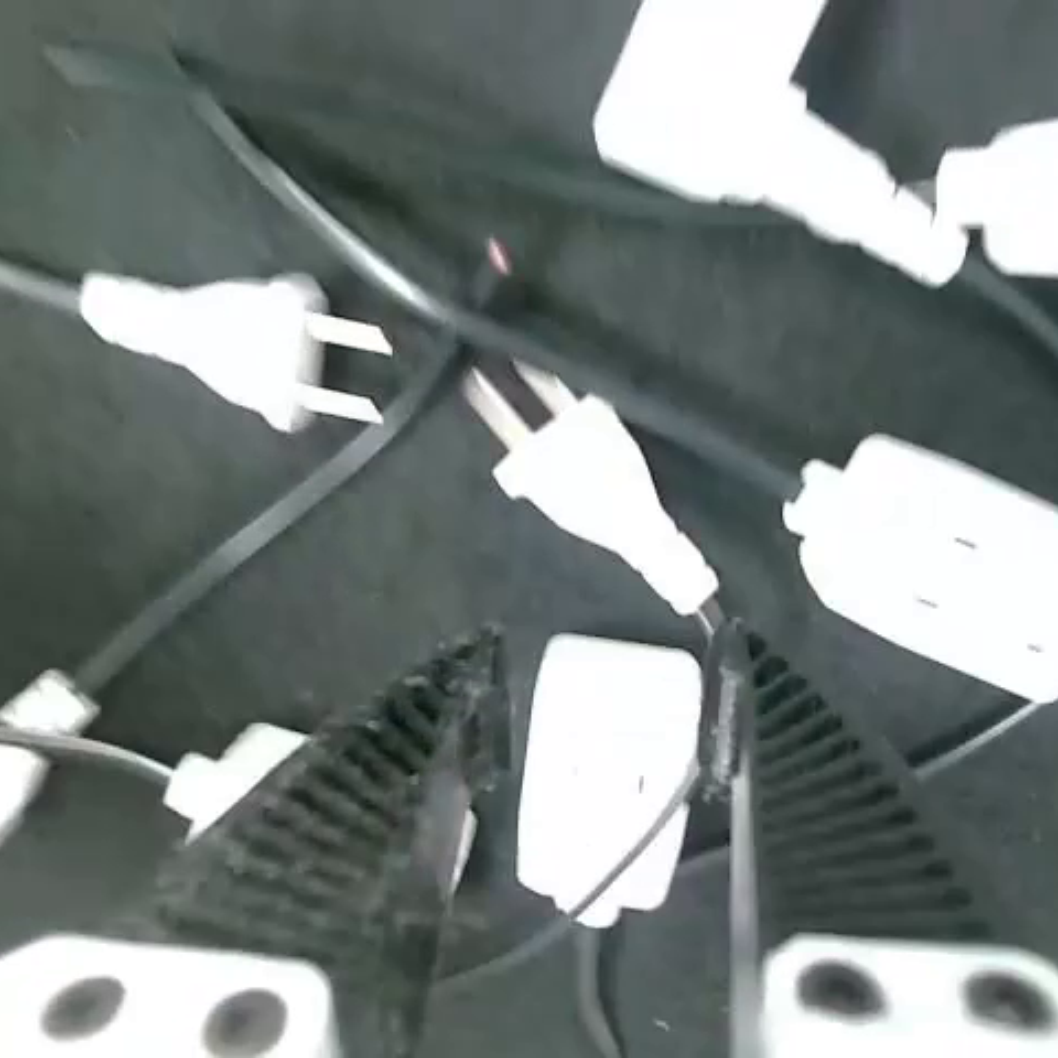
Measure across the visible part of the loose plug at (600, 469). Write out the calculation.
Physical size ≈ 1.9 cm
Edges: (560, 528), (627, 432)
Apparent size = sqrt((627 - 560)^2 + (528 - 432)^2) = 117 px
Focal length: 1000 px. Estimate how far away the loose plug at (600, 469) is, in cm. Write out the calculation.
Depth = focal length * physical size / apparent size = 1000 * 1.9 / 117 = 16.2 cm
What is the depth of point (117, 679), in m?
0.203
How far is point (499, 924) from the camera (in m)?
0.221
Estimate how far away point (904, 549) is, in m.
0.159
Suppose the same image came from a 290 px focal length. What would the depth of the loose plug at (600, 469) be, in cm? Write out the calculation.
Depth = focal length * physical size / apparent size = 290 * 1.9 / 117 = 4.7 cm
